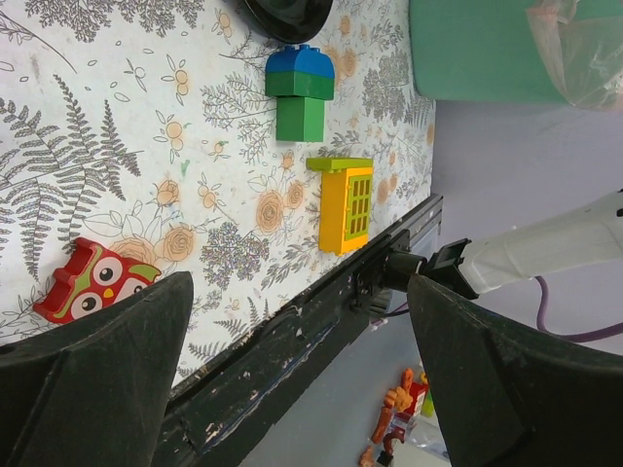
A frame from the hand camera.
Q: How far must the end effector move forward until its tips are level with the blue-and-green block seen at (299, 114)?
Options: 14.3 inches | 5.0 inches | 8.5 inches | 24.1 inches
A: 8.5 inches
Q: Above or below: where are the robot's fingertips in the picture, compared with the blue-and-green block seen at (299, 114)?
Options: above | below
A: below
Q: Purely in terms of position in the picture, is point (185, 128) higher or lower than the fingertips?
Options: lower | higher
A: higher
